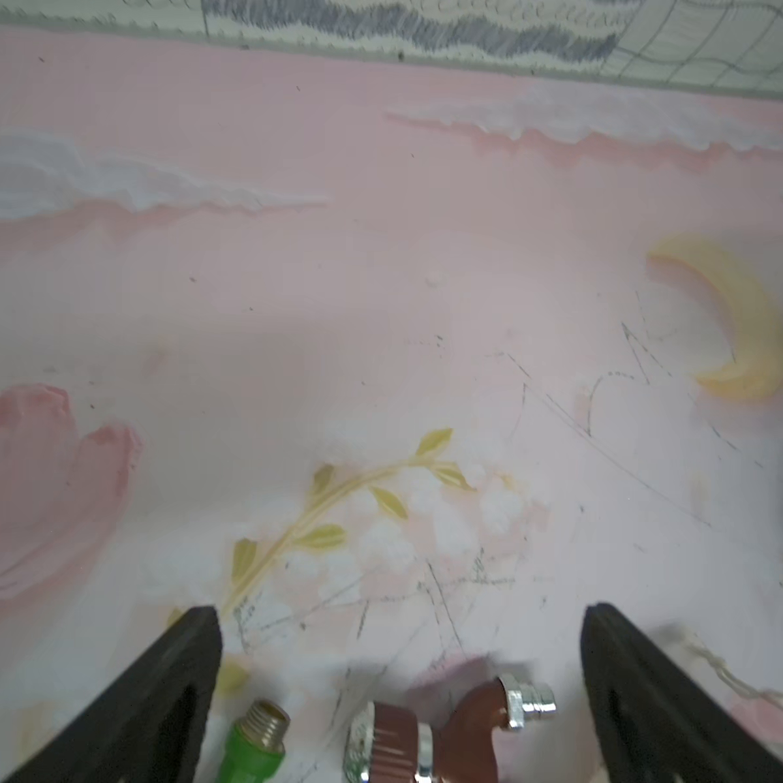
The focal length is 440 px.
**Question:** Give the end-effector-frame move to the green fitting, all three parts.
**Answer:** Relative to the jaws and in their own frame, the green fitting is 6.8 centimetres to the left, 14.5 centimetres down and 4.9 centimetres forward.

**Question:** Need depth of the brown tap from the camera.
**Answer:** From the viewpoint of this photo, the brown tap is 20.1 centimetres away.

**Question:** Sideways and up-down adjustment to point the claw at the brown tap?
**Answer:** In the plane normal to the approach direction, the tool must move to align with the brown tap by 0.1 centimetres to the left and 14.4 centimetres down.

